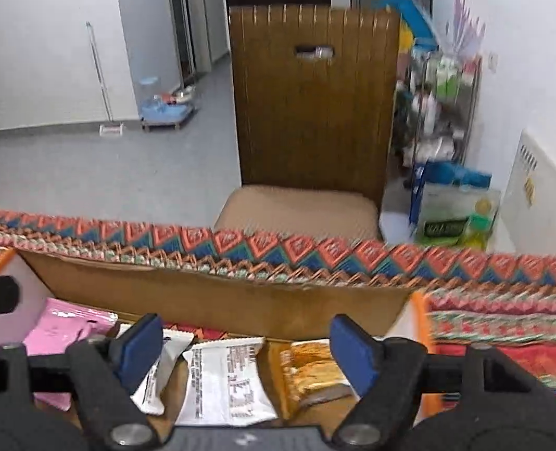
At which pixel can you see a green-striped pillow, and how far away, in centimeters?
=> I don't see the green-striped pillow anywhere in the frame.
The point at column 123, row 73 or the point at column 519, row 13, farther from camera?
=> I think the point at column 123, row 73.
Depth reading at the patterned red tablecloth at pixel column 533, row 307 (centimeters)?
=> Maybe 29.7 cm.
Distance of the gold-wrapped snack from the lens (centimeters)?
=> 24.7 cm from the camera.
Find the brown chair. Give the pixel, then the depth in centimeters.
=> column 313, row 115, 87.9 cm
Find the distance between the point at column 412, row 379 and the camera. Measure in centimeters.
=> The camera is 7.6 cm from the point at column 412, row 379.
